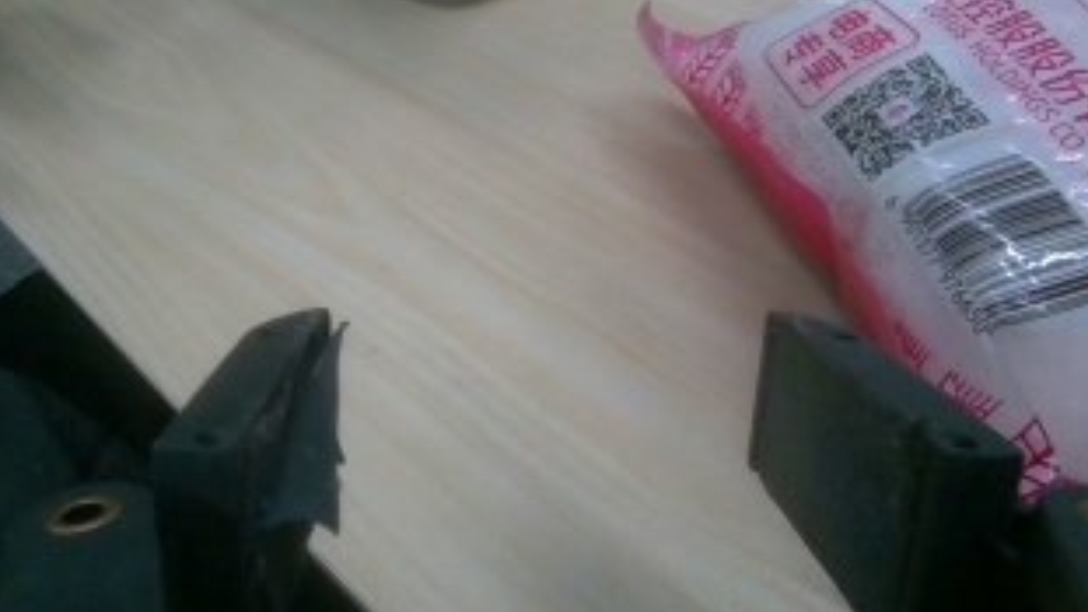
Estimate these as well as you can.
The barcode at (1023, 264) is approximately 0.022 m in width.
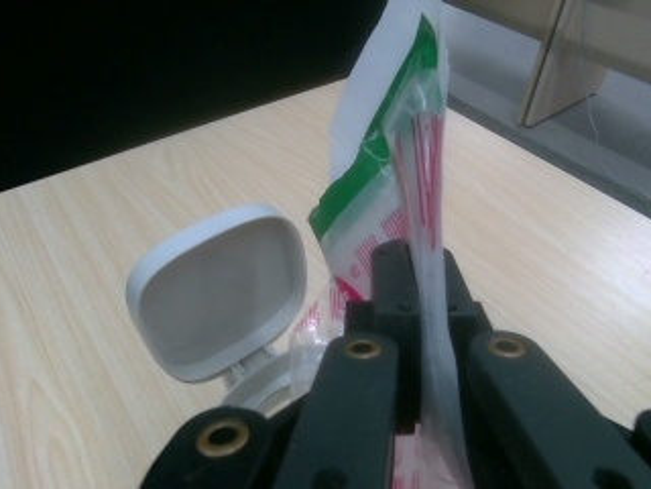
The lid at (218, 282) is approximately 0.072 m in width.
